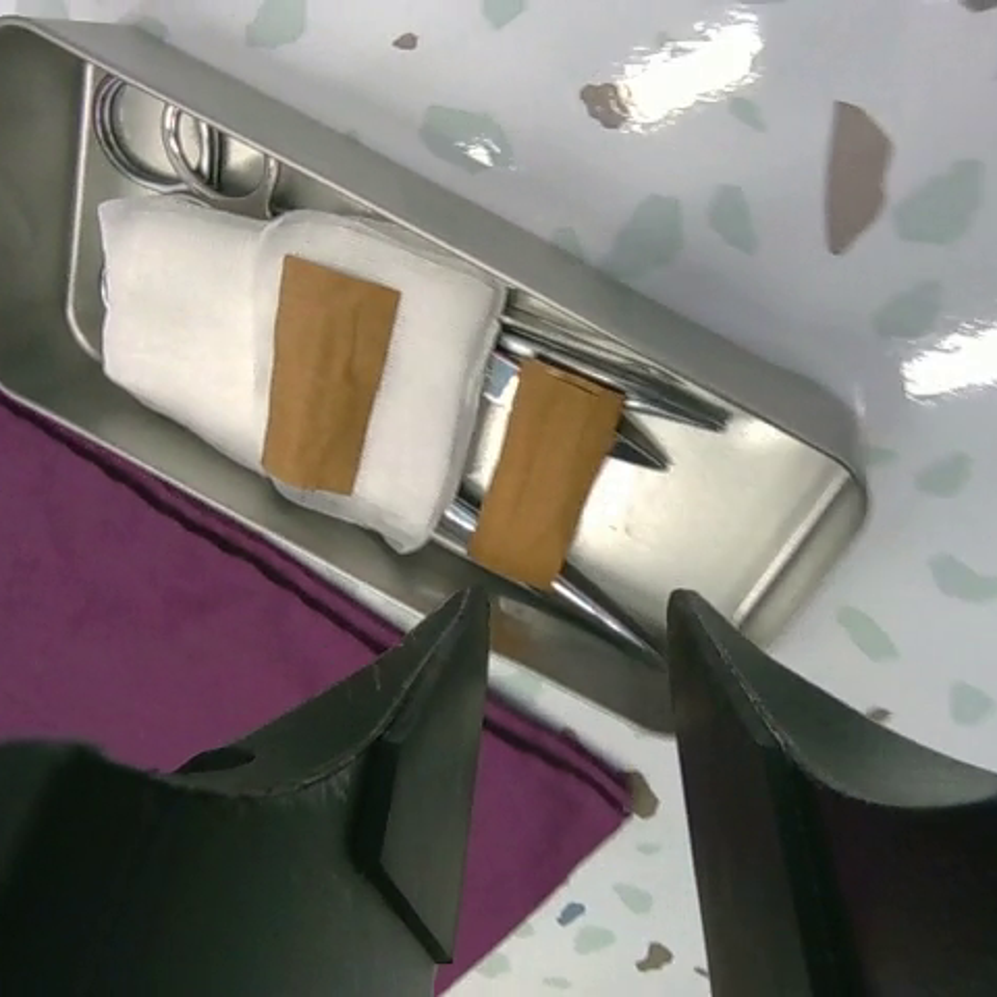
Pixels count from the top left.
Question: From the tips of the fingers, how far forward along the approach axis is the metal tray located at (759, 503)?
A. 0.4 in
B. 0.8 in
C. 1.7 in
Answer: C.

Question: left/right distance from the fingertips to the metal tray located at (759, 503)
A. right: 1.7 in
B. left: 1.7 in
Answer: A.

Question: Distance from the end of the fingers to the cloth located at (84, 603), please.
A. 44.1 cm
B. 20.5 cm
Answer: B.

